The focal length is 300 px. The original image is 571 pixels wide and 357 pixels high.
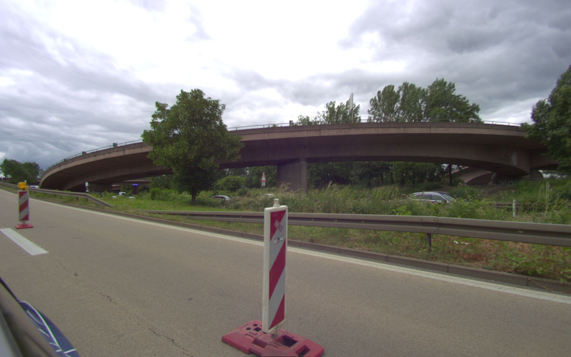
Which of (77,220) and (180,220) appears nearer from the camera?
(180,220)

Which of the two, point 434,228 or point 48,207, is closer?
point 434,228

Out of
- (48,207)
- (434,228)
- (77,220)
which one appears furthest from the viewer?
(48,207)

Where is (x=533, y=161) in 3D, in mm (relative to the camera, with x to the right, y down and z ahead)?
(41978, -2664, 49439)

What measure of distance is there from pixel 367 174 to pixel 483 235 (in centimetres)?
5188

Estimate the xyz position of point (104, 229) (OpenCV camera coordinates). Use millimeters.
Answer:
(-5620, 1616, 9454)

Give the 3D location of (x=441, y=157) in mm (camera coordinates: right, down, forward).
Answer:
(20044, -2427, 36989)

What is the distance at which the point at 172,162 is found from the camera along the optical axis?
56.6 feet

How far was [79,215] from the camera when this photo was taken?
13.8m

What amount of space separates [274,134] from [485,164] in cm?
3163

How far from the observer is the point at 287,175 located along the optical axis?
36.3 meters

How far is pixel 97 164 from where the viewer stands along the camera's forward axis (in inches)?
1628

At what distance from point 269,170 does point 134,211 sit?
5825 cm

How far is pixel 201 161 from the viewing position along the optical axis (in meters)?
19.1

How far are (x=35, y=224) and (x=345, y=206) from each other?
1162 cm

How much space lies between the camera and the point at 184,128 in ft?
56.7

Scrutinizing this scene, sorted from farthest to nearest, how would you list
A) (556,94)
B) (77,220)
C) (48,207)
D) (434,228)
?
(556,94) > (48,207) > (77,220) > (434,228)

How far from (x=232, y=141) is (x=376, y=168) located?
120 ft

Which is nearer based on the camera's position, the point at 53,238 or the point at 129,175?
the point at 53,238

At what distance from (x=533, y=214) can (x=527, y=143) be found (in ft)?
146

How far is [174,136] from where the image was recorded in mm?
20938

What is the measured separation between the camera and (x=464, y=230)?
507cm

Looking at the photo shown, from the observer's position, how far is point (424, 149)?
36181mm
